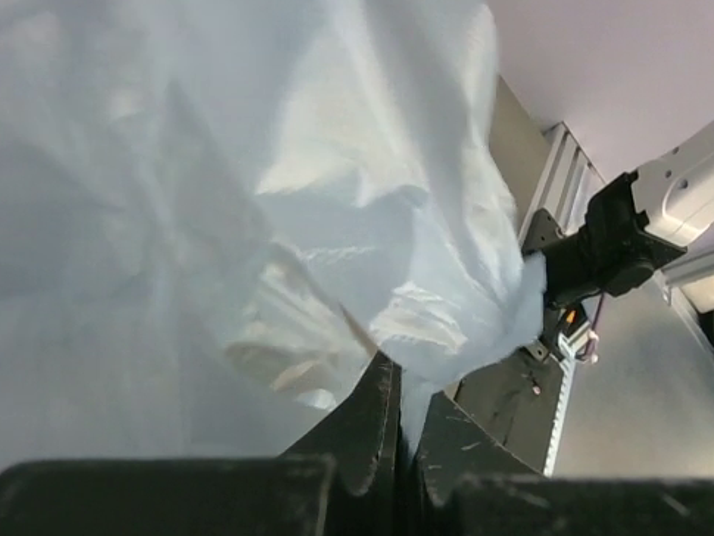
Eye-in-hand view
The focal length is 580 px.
Q1. Is the distance from the camera to the spot at pixel column 698, row 118 greater than the distance to the spot at pixel column 486, row 513?
A1. yep

Q2. Which one is deeper in the image, the spot at pixel column 86, row 117 or the spot at pixel column 651, row 201?
A2. the spot at pixel column 651, row 201

Q3. Say the depth of the spot at pixel column 654, row 432. Answer in metres. A rough figure will do.
A3. 0.66 m

